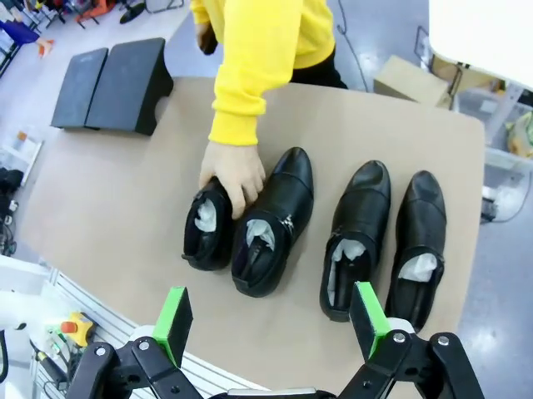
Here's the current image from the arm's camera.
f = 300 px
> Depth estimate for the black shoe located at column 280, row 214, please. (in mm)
Its depth is about 458 mm.
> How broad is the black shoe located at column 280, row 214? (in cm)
The black shoe located at column 280, row 214: about 9.4 cm.
